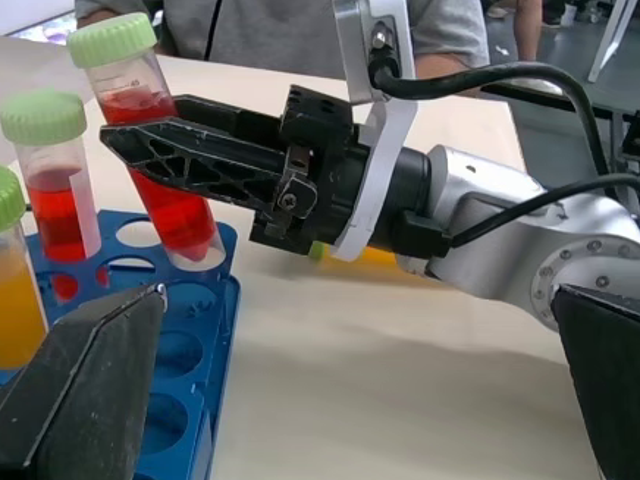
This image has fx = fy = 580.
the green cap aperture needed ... 3.3 cm
